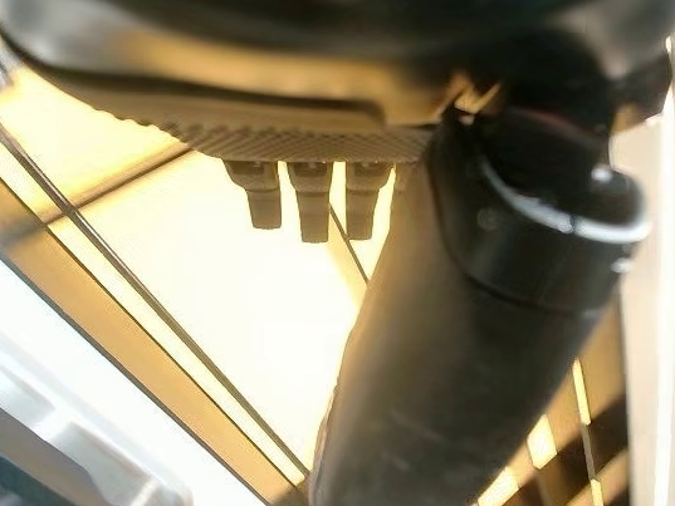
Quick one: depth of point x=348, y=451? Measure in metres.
Somewhere near 0.079 m.
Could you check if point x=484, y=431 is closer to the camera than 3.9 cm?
No
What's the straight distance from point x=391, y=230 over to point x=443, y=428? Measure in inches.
Just about 1.4 in.
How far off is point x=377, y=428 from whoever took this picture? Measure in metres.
That's 0.072 m.
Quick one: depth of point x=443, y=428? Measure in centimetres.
Looks like 6.6 cm.
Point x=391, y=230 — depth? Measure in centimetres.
The depth is 6.4 cm.
